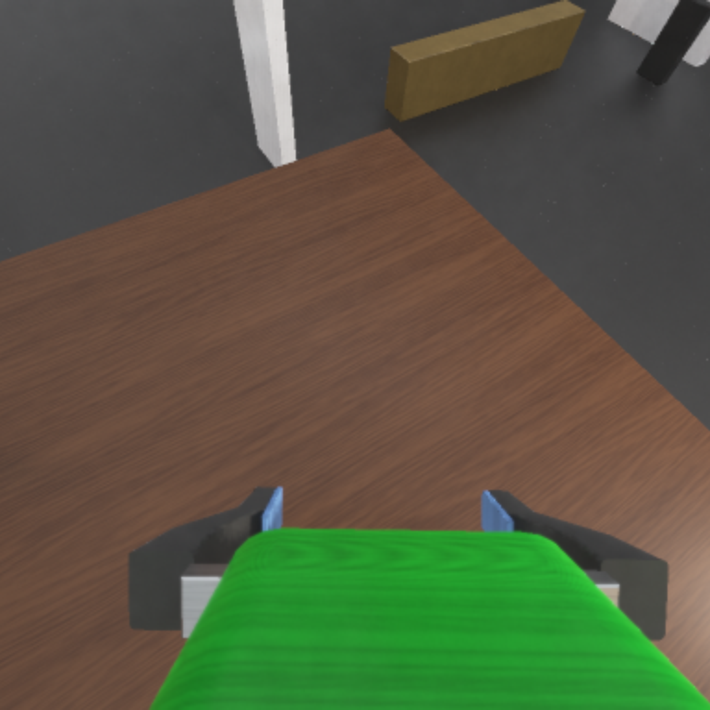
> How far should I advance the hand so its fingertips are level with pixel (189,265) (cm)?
16.9 cm
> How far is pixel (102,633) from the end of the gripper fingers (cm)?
16.3 cm
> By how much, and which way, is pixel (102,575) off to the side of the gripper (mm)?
139 mm to the left
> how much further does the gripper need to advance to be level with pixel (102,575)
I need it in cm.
5.9 cm
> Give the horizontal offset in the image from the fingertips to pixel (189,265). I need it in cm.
13.7 cm to the left
